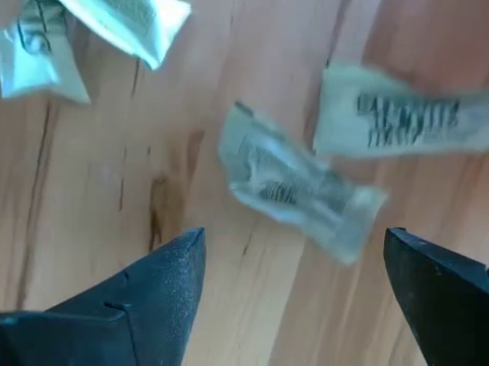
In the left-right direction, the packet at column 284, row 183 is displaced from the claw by 5 millimetres to the left.
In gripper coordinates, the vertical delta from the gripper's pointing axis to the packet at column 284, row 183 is 16 millimetres up.
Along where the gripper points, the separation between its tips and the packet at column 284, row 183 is 10 millimetres.
